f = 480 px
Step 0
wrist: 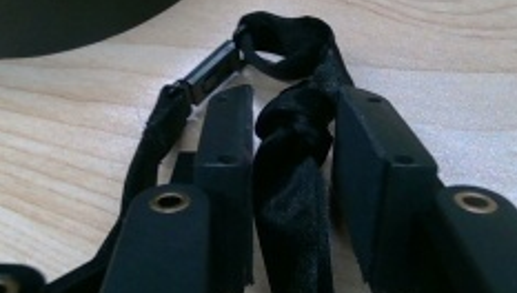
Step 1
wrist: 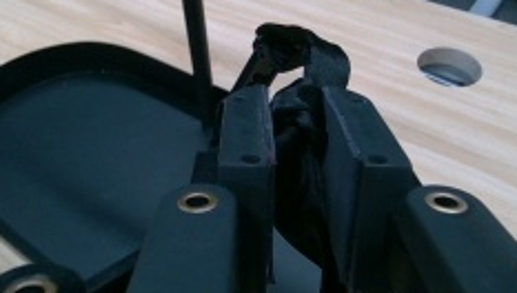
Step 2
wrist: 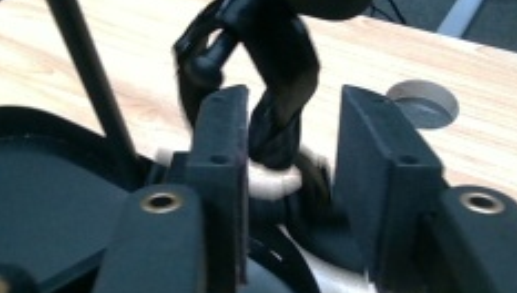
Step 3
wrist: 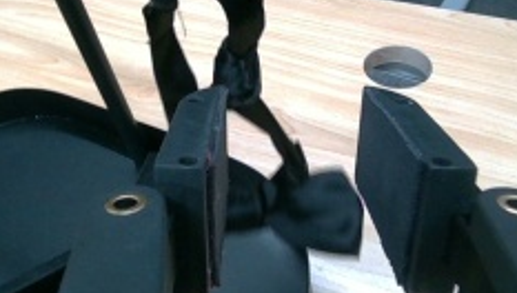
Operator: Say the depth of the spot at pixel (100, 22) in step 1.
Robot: 43.4 centimeters
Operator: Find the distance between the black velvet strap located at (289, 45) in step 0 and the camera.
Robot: 11.1 centimeters
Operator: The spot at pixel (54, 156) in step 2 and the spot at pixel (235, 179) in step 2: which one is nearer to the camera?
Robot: the spot at pixel (235, 179) in step 2
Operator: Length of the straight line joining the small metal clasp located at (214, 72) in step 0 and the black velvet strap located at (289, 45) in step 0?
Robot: 1.8 centimeters
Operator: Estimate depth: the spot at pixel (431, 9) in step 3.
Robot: 39.8 centimeters
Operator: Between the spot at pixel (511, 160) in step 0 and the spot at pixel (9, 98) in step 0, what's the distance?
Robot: 13.1 centimeters
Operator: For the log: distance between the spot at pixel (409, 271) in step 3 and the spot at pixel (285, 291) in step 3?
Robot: 18.0 centimeters
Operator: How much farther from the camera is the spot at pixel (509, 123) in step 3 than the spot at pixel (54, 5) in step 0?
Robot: 19.1 centimeters
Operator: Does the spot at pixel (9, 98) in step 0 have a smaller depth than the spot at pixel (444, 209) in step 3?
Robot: no
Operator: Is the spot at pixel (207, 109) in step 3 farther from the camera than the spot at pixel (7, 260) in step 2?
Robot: no
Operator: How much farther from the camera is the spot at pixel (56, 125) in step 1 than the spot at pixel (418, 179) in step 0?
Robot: 27.4 centimeters
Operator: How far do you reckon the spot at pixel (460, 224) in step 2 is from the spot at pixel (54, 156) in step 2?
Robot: 30.3 centimeters
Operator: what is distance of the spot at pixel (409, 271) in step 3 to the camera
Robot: 8.2 centimeters
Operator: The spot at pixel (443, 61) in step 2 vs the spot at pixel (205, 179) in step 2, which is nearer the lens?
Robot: the spot at pixel (205, 179) in step 2
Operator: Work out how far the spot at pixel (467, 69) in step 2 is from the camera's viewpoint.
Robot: 35.5 centimeters
